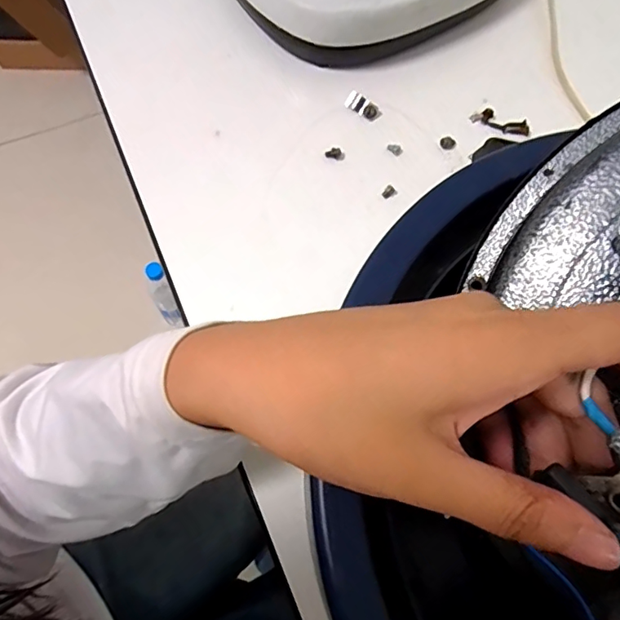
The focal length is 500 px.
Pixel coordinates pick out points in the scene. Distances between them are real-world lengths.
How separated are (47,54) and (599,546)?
4.697 ft

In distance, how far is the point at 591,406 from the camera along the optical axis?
0.154 meters

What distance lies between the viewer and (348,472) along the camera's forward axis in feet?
0.458

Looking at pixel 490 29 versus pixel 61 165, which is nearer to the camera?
pixel 490 29

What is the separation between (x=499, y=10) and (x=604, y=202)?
0.892 feet

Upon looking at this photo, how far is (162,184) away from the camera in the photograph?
1.971 feet

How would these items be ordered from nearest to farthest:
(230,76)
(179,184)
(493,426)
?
(493,426)
(230,76)
(179,184)

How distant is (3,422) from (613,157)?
0.884 ft

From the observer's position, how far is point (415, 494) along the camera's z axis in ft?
0.452

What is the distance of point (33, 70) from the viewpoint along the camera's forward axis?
3.986 ft

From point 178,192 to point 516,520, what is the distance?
56.7 centimetres

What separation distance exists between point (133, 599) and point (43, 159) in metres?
1.181

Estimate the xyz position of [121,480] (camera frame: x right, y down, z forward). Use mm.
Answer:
(-78, 71, 209)

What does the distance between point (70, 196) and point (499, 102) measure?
1379 mm

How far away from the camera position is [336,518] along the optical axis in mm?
169

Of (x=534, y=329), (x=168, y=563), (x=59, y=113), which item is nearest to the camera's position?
(x=534, y=329)

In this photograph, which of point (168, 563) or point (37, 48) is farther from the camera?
point (37, 48)

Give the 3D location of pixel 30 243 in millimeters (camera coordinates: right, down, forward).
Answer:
(-859, -205, 1546)

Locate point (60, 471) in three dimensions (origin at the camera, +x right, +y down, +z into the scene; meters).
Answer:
(-0.101, 0.066, 0.205)

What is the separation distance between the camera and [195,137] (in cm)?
56.9

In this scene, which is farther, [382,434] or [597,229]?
[597,229]

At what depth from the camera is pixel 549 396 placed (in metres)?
0.159

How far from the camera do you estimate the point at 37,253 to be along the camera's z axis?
5.218ft
